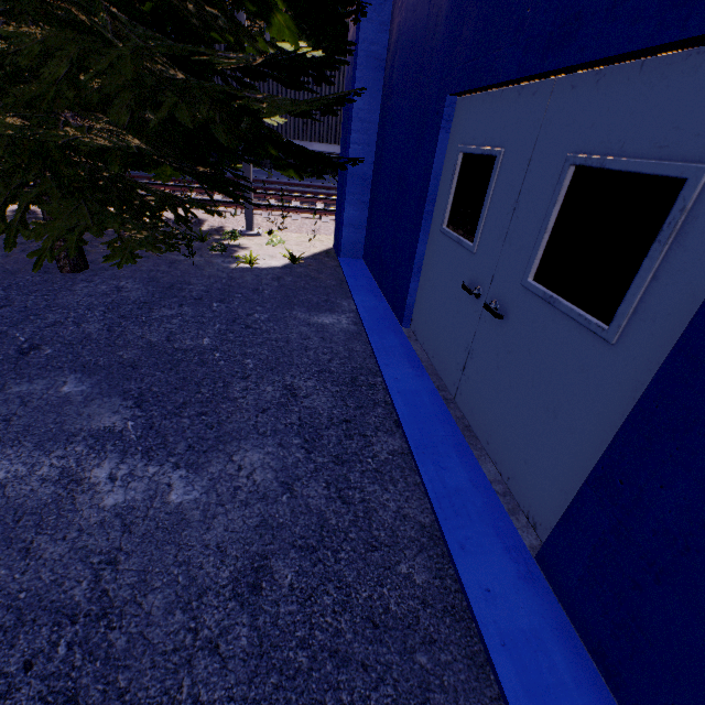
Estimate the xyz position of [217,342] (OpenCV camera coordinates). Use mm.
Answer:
(-1517, -118, 3963)

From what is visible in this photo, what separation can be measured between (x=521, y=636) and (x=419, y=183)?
13.4ft

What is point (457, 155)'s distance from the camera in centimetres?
334

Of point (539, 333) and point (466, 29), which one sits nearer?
point (539, 333)

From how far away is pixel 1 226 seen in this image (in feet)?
12.7

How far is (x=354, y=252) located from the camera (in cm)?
707

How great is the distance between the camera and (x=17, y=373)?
3.16 meters

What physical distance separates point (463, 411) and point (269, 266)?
4.53 meters

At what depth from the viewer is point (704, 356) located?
127 centimetres

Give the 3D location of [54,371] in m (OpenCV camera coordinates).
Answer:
(-2.74, 0.18, 3.24)

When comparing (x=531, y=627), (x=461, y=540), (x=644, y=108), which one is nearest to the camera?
(x=644, y=108)

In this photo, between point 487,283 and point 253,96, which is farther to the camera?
point 253,96

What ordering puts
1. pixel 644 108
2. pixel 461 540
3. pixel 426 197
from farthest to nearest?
pixel 426 197 → pixel 461 540 → pixel 644 108

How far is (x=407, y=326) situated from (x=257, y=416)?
2422mm

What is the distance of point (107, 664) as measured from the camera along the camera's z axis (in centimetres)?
156

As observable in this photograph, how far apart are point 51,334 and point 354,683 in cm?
423

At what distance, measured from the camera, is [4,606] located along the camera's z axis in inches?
67.1

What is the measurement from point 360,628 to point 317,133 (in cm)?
1374

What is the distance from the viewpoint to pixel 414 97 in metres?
4.24

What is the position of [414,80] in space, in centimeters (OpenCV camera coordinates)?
(75, -327, 424)

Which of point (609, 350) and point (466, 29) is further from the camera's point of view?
point (466, 29)

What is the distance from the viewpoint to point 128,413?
2.88m

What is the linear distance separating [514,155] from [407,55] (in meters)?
3.18
